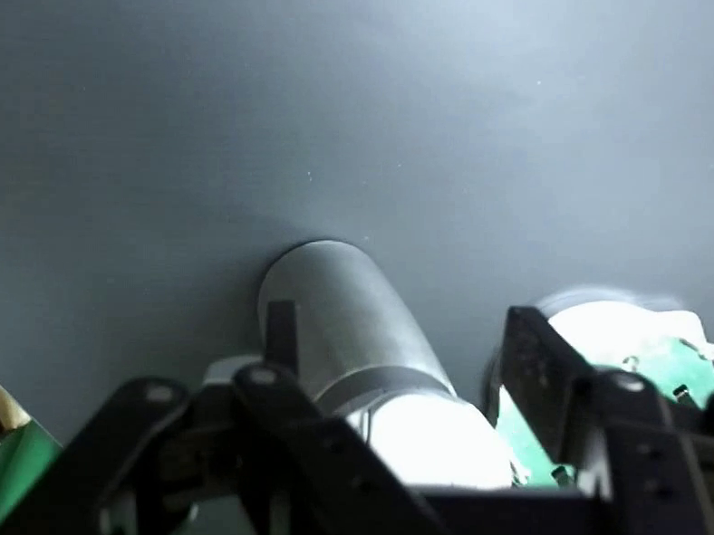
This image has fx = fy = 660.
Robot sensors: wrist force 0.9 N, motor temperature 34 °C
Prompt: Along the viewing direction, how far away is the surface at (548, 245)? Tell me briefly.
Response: The surface at (548, 245) sits about 513 mm away.

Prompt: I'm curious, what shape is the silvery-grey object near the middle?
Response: Roughly a cylinder

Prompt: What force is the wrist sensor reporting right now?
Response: 0.9 N

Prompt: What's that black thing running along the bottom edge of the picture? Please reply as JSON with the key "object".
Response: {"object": "robot gripper"}

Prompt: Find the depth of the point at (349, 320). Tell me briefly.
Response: Somewhere near 345 mm.

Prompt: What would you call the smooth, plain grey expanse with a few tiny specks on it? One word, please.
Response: Surface

